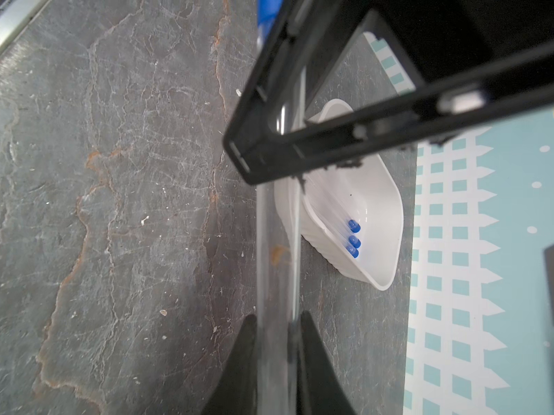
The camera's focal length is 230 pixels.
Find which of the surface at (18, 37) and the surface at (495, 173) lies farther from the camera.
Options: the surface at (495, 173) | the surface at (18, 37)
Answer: the surface at (495, 173)
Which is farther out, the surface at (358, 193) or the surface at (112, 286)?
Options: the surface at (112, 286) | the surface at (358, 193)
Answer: the surface at (358, 193)
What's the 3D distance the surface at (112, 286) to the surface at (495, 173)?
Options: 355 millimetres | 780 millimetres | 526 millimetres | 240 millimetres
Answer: 780 millimetres
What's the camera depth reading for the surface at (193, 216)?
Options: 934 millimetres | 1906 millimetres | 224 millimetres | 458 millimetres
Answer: 224 millimetres
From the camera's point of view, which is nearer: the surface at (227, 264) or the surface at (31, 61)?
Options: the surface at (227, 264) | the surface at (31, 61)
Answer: the surface at (31, 61)
